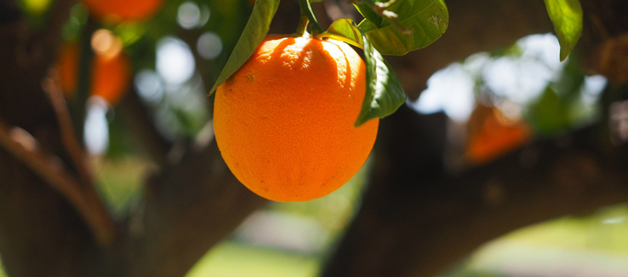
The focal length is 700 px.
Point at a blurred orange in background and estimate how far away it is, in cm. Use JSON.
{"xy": [101, 68], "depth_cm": 81.9}
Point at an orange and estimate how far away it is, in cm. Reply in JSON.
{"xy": [294, 118], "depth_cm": 30.0}
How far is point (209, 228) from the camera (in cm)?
65.9
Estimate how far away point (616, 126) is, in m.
0.660
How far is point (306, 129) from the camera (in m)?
0.301
